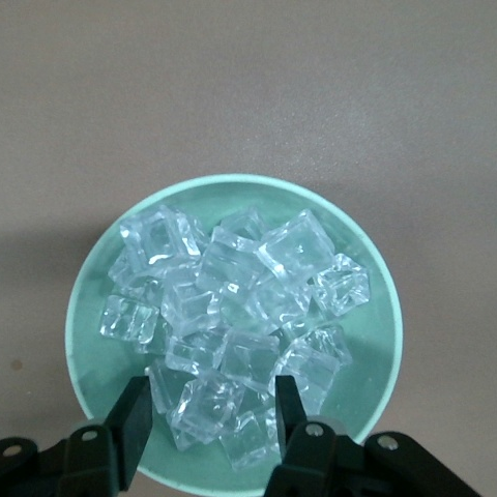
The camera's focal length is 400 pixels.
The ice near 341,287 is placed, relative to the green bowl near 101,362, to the right in this shot.
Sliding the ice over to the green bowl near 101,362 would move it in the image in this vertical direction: down.
